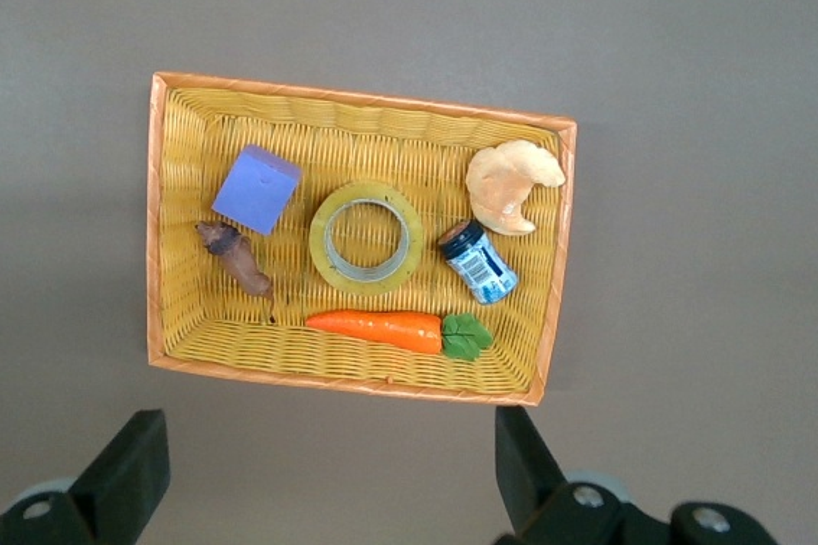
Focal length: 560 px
How wide do my fingers need to spread to hold the tape?
A: 5.1 centimetres
B: 10.9 centimetres
-> B
Can you tell how far the tray is from the camera?
A: 100.1 centimetres
B: 50.5 centimetres
-> B
What distance separates the tape @ (323, 240) from the tray @ (345, 97)?
A: 6.7 centimetres
B: 13.8 centimetres
C: 3.2 centimetres
-> B
